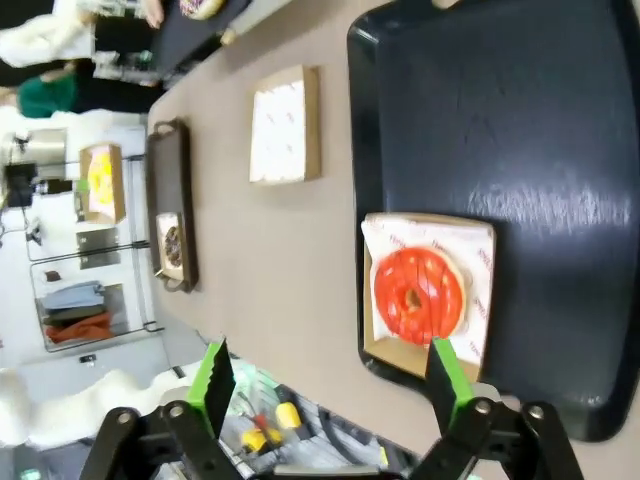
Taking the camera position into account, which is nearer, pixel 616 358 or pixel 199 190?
pixel 616 358

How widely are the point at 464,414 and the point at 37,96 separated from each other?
2.706m

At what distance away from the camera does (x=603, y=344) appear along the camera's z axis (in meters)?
0.221

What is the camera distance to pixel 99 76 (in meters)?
2.185

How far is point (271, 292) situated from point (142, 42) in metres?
2.058

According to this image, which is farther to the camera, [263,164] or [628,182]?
[263,164]

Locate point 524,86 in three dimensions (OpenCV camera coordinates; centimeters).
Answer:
(16.1, -13.1, 24.3)

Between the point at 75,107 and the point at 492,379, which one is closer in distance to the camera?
the point at 492,379

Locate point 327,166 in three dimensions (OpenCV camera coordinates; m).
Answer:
(0.003, -0.098, 0.428)

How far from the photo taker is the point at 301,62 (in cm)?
43.4

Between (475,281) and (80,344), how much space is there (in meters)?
4.175

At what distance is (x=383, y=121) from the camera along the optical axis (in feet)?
1.161

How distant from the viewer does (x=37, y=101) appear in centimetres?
171.5

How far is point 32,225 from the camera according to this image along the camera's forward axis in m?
2.912

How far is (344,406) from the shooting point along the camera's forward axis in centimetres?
46.0

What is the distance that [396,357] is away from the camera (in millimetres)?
341

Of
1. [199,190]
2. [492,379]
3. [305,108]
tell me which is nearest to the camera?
[492,379]

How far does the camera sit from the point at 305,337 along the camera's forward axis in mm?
500

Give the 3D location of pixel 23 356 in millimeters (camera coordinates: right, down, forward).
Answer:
(-3210, 1154, 2786)

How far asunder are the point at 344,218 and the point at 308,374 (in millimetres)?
242

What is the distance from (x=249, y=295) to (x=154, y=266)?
0.489 m

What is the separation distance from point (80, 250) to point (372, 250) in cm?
398.3

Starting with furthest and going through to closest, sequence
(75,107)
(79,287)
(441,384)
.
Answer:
(79,287), (75,107), (441,384)
